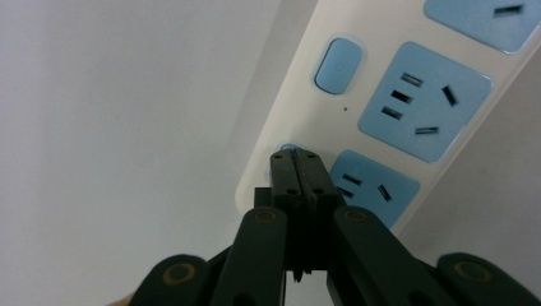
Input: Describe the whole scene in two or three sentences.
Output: A white power strip with light blue sockets and a blue button lies at an angle across a plain pale surface. A black gripper reaches in from the bottom, with its tips in front of the lower part of the strip.
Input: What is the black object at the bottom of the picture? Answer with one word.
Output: Gripper
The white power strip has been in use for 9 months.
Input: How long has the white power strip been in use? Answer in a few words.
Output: 9 months
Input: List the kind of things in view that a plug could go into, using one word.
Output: Sockets
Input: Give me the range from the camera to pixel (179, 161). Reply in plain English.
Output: Roughly 0.153 m from the viewpoint.
